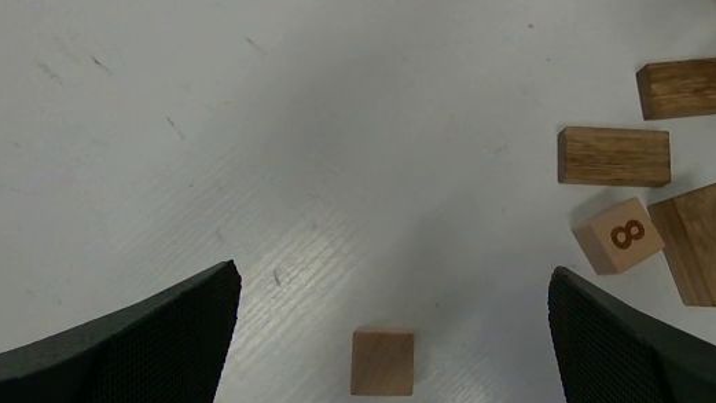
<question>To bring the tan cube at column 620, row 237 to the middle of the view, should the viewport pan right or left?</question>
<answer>right</answer>
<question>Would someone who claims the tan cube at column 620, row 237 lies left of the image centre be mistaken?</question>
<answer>yes</answer>
